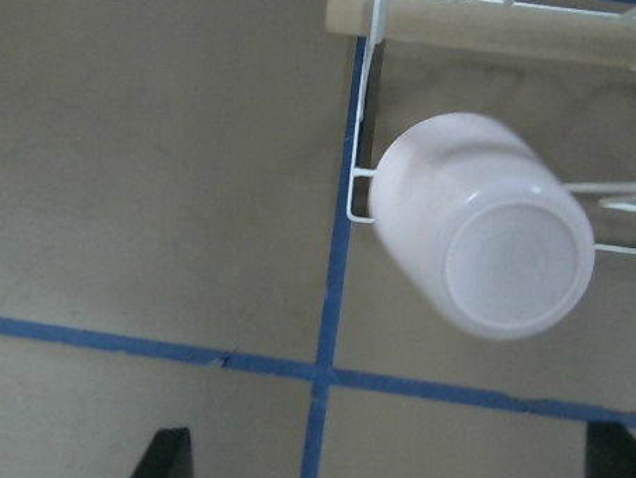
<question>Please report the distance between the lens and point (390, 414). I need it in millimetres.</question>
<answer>370 millimetres.</answer>
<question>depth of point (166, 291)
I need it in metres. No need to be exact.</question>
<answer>0.37 metres.</answer>
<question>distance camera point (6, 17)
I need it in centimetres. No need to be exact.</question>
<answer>37 centimetres.</answer>
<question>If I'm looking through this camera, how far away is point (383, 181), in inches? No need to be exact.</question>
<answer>13 inches.</answer>
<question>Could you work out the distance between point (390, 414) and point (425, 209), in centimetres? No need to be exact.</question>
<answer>18 centimetres.</answer>
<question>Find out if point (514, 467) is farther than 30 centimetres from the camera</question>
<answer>Yes.</answer>
